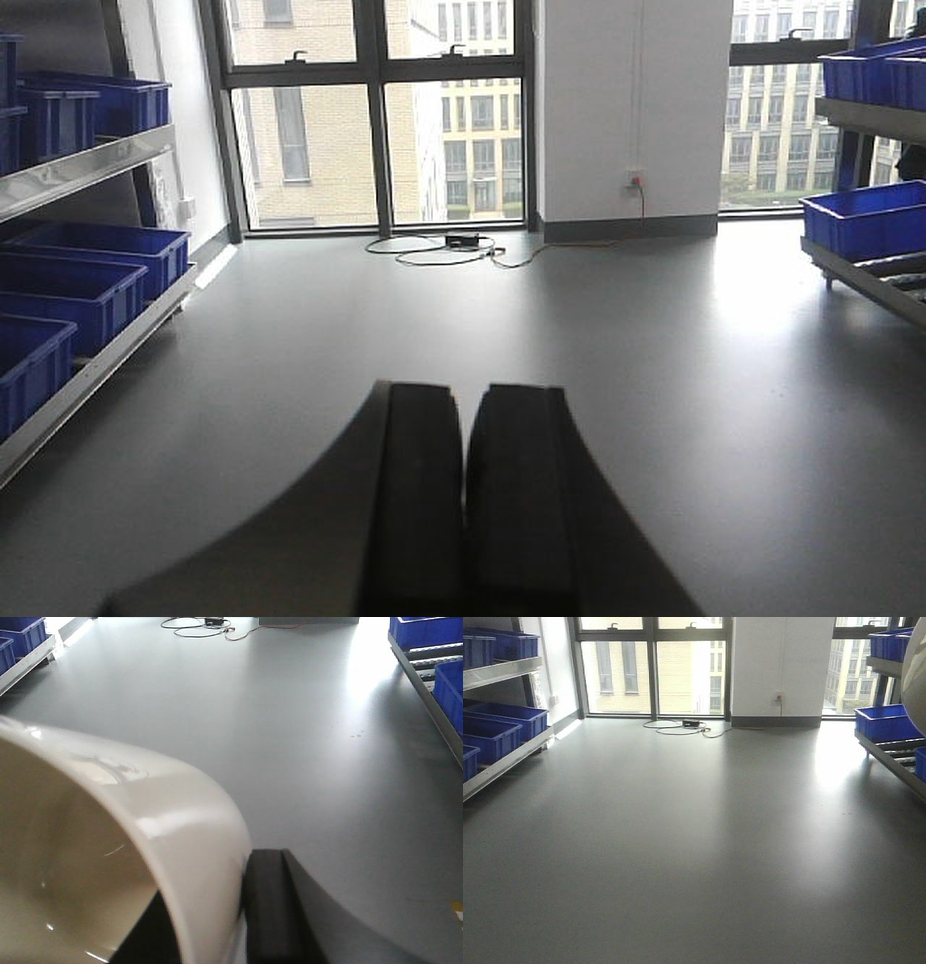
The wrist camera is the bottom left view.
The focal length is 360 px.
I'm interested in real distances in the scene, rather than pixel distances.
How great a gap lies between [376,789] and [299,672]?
1169mm

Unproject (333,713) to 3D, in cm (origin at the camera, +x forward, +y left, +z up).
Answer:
(201.3, -57.2, 36.8)

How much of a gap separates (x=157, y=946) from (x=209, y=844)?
0.089 feet

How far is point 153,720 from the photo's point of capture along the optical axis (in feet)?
6.73

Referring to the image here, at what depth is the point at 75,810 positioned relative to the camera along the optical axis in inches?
6.08

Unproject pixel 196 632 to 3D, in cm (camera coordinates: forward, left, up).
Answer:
(309.2, 29.8, 126.5)

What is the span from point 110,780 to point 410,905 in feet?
4.22

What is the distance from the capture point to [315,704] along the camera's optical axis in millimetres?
2095

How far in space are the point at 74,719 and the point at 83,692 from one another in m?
0.35

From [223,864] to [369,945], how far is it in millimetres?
42

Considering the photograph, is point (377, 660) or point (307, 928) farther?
point (377, 660)

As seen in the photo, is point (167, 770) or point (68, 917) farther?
point (68, 917)

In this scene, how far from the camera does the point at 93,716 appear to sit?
2110 mm

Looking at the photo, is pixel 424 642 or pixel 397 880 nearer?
pixel 397 880

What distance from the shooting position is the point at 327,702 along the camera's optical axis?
6.924 feet

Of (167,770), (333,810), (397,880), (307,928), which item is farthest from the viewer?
(333,810)

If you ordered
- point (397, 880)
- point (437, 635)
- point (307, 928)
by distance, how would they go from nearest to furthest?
1. point (307, 928)
2. point (397, 880)
3. point (437, 635)

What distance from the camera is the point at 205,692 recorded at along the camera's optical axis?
2279 millimetres

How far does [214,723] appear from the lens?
1993mm

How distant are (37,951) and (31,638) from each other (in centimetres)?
266.3

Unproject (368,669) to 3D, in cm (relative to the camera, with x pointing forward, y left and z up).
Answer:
(241.0, -91.3, 73.8)

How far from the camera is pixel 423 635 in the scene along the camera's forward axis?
2034mm

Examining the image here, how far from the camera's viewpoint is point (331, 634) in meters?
2.90
